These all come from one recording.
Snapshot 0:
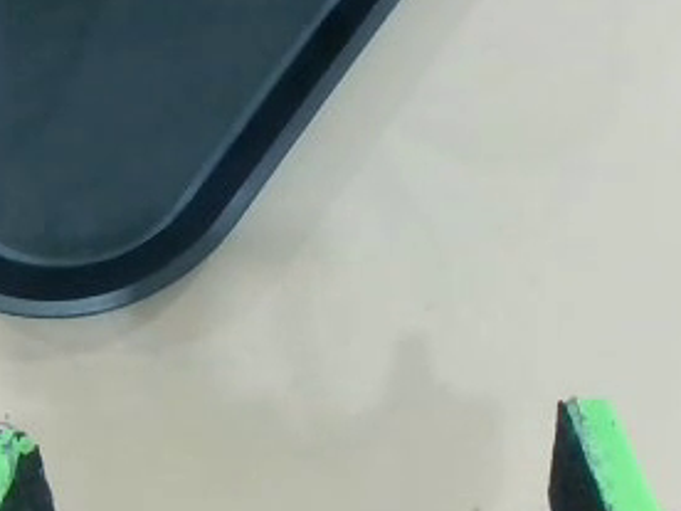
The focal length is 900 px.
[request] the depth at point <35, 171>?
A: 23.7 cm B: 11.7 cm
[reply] A
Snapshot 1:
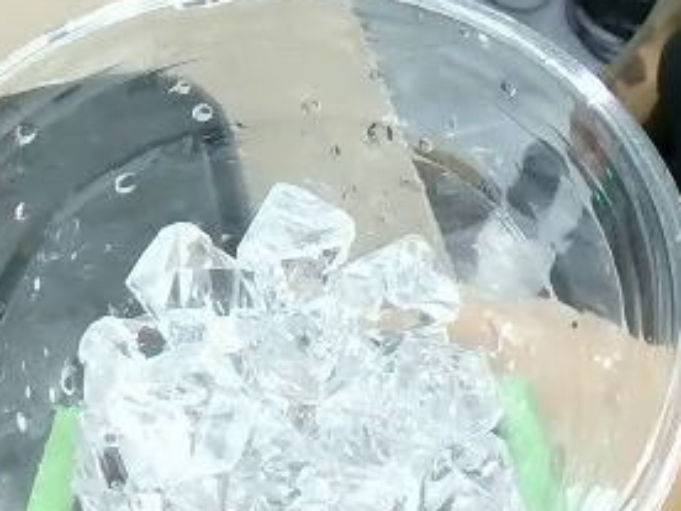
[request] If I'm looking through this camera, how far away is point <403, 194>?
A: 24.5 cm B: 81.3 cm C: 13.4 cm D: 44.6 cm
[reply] C
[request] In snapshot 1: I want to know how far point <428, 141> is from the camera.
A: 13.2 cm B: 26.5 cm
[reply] A
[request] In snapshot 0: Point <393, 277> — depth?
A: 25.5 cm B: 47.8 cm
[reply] A
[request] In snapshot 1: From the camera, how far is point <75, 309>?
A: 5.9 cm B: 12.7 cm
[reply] B
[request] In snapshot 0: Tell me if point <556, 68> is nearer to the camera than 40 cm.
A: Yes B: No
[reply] A
